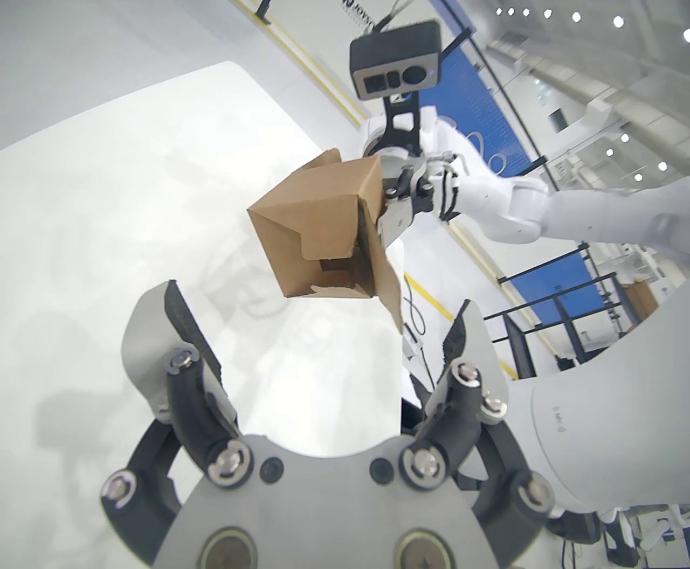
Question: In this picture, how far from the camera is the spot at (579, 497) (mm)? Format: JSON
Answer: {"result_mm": 339}

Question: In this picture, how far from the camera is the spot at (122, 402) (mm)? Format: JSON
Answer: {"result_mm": 202}

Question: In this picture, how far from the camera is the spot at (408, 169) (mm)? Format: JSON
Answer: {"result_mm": 220}

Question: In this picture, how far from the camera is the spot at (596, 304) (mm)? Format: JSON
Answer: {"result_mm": 3261}

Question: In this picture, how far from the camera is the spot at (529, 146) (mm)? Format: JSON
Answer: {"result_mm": 2540}

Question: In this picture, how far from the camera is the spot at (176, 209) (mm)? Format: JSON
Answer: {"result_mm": 303}

